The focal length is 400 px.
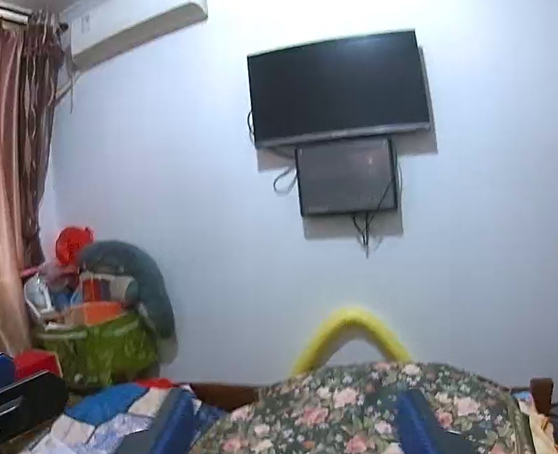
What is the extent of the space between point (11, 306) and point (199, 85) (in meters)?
1.394

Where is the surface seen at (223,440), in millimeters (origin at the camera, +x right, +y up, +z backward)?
(-118, -427, -727)

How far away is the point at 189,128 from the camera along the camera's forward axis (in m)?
1.871

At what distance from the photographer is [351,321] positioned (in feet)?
5.340

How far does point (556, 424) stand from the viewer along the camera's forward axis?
111.9 centimetres

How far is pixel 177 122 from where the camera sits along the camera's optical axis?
6.204 feet

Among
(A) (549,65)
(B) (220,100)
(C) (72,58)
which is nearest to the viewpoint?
(A) (549,65)

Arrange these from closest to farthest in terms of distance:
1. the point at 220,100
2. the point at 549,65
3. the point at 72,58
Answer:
the point at 549,65 < the point at 220,100 < the point at 72,58

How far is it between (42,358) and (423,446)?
4.535ft

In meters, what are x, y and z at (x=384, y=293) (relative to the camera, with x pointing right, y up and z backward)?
(0.436, -0.266, -1.614)

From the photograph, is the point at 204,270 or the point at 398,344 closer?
the point at 398,344

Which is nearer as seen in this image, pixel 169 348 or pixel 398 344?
pixel 398 344

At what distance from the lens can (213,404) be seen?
3.831ft

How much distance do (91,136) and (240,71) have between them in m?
0.935

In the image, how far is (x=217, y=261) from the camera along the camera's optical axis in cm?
184.4

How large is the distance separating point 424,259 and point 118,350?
1394 millimetres

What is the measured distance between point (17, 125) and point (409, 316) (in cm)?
226.6

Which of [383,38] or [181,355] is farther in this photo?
[181,355]

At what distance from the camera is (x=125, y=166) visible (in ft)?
6.556

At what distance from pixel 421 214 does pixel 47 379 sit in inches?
61.86

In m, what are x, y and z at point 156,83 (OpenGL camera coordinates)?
(-0.627, 0.759, -1.929)

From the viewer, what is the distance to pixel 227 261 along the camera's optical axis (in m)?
1.829

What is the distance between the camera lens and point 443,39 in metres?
1.485
